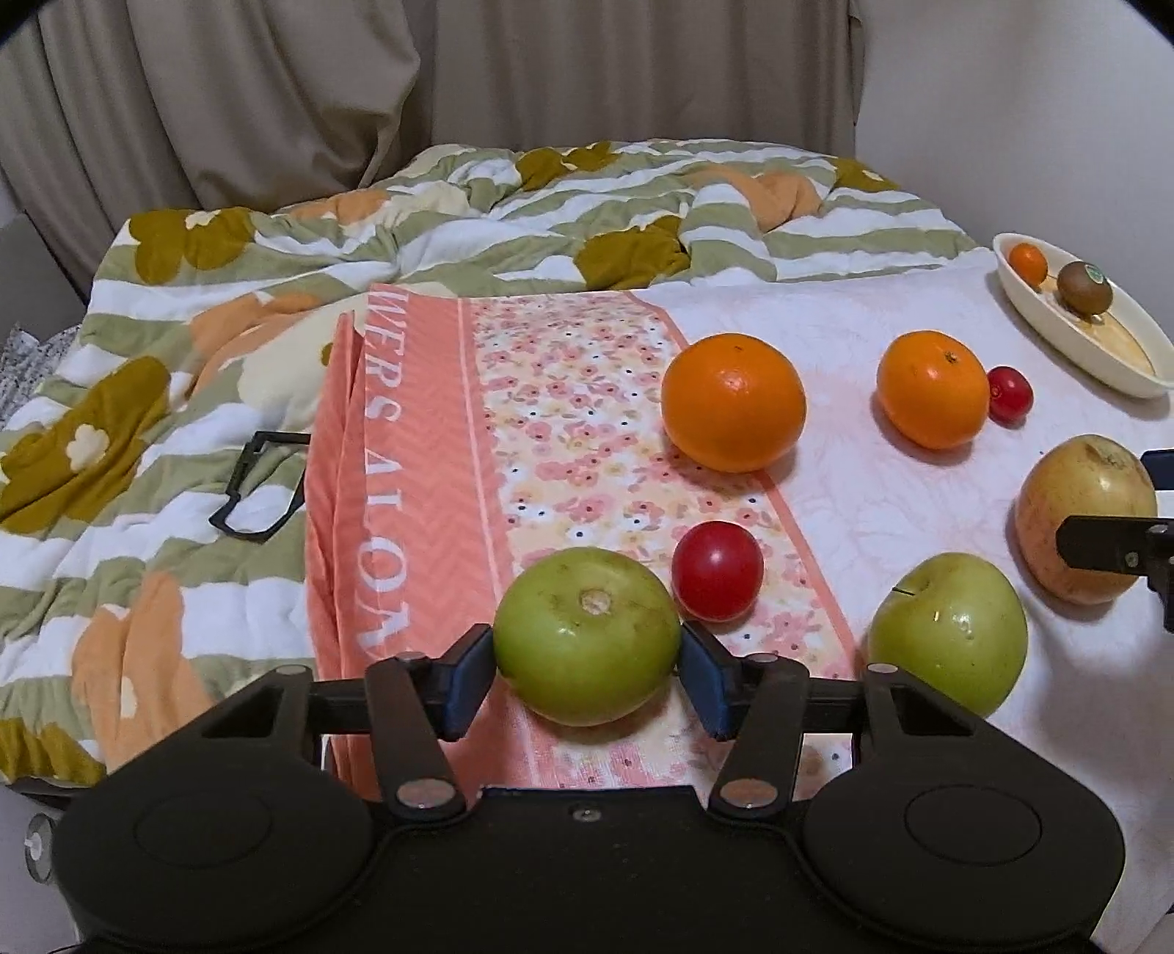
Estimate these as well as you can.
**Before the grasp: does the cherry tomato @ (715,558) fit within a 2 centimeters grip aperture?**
nope

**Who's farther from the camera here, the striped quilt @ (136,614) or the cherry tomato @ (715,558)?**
striped quilt

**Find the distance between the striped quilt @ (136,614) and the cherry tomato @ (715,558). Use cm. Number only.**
54.9

